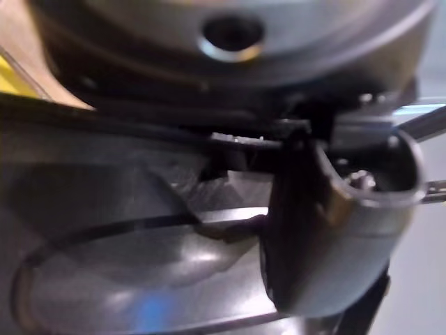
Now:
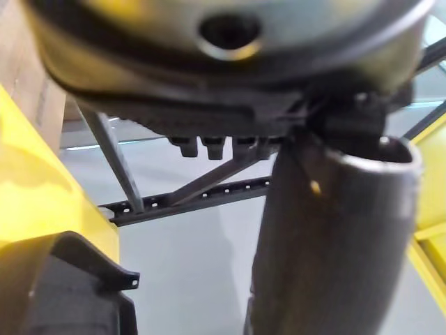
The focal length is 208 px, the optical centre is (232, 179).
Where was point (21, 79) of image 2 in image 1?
hidden
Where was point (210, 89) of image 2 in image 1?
on the gripper
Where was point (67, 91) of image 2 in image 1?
on the gripper
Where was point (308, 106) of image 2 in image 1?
on the gripper
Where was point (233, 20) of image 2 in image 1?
on the gripper
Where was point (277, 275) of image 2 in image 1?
on the gripper
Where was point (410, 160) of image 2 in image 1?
on the gripper
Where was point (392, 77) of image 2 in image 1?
on the gripper
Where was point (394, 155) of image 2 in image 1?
on the gripper
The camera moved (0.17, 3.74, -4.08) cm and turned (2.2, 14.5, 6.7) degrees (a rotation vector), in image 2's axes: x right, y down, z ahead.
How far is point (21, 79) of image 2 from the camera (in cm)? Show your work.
Match in image 1: hidden, so can't triangulate
Estimated depth ~ 40.9 cm
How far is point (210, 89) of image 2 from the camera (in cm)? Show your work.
Match in image 1: it moves with the camera, so can't triangulate
Estimated depth ~ 4.9 cm
